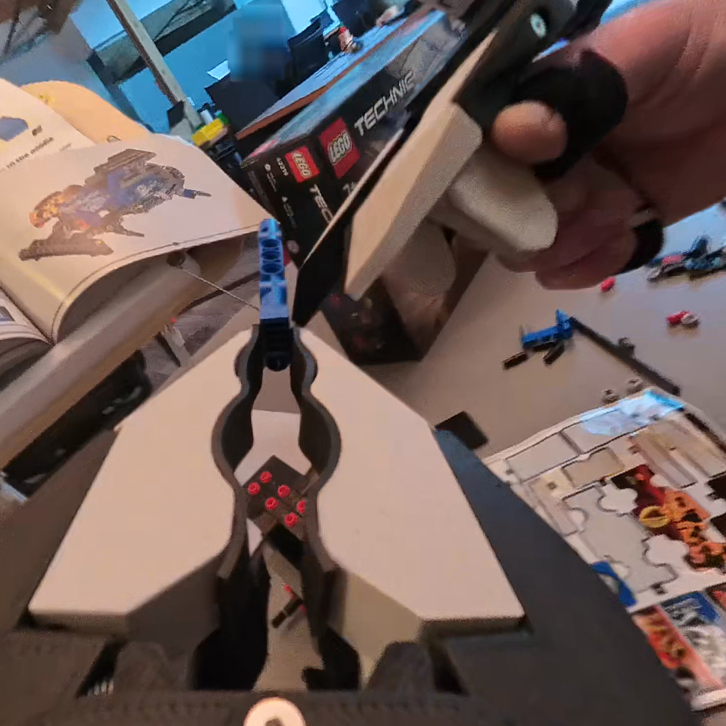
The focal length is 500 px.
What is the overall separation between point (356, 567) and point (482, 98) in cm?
15.0

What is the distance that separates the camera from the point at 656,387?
0.994ft

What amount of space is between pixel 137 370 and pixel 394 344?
1166 millimetres

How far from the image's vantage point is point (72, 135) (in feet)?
1.129

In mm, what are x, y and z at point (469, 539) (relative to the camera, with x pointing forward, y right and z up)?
(76, 15, -26)

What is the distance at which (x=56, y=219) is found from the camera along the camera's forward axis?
270 millimetres

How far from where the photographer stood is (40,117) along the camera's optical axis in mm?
346

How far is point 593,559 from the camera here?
24.1cm

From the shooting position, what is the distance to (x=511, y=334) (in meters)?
0.392

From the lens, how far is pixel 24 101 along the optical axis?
0.353m

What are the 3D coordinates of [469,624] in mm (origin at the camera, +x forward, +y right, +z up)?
(64, 13, -33)

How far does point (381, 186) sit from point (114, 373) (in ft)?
4.473

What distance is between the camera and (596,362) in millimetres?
336

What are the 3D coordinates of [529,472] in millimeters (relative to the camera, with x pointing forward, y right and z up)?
(290, 86, -62)

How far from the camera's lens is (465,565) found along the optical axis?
72mm
